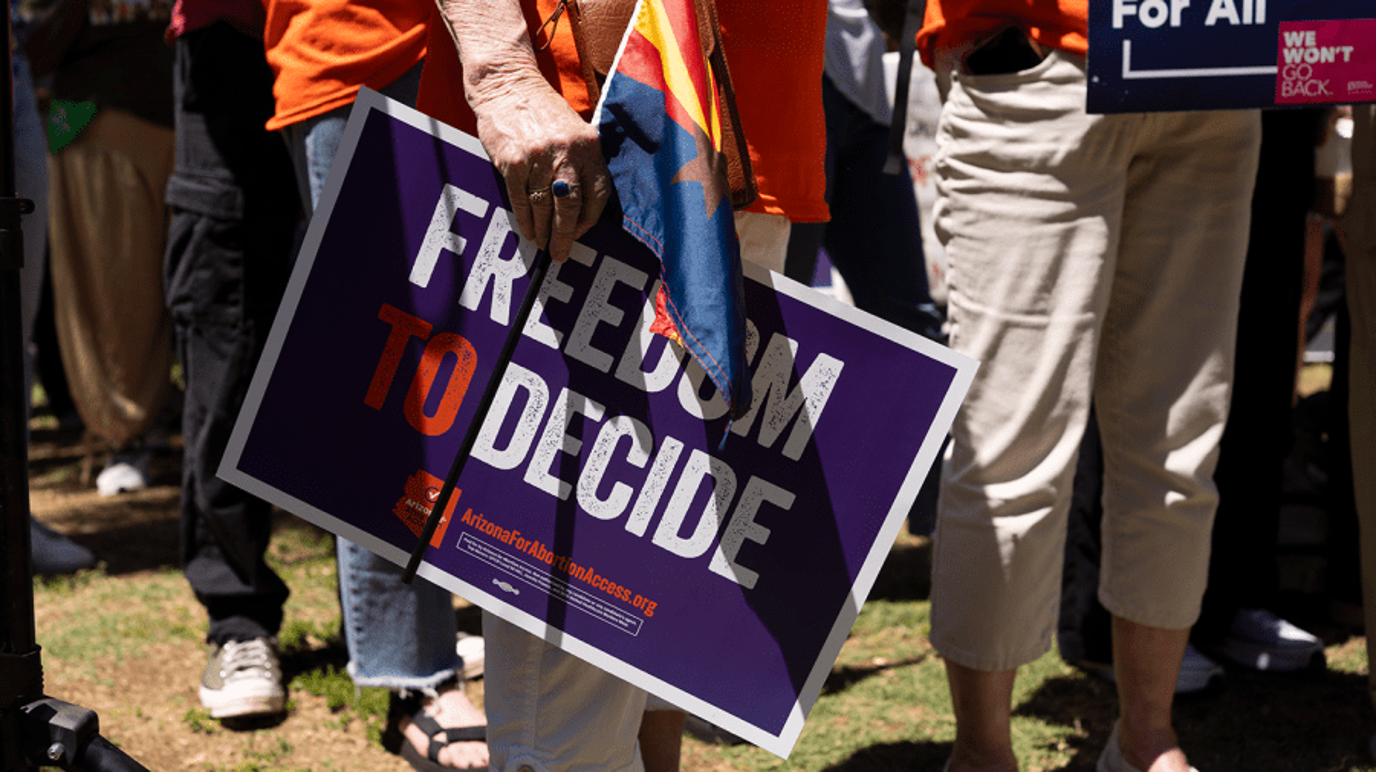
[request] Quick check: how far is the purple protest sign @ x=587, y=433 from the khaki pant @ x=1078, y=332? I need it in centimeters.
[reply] approx. 60.0 centimeters
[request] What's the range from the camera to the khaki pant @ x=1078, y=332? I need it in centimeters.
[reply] approx. 199.3 centimeters
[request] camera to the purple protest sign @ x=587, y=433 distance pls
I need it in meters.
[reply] approx. 1.681 meters
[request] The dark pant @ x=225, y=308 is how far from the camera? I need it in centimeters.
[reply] approx. 240.0 centimeters
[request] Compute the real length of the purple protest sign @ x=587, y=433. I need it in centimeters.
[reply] approx. 58.2 centimeters
